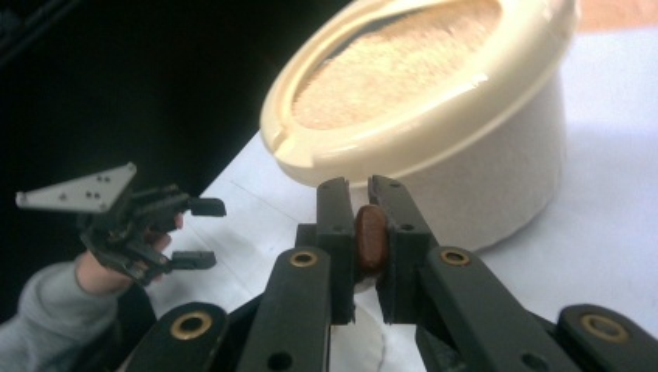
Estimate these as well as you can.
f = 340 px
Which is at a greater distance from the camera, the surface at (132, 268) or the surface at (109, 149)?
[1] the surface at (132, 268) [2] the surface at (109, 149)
[2]
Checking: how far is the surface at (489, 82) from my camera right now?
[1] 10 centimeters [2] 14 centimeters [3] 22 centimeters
[2]
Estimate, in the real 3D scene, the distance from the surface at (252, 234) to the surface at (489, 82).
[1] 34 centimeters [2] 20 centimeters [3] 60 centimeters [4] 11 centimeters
[1]
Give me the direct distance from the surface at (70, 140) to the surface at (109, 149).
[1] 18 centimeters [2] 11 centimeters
[2]
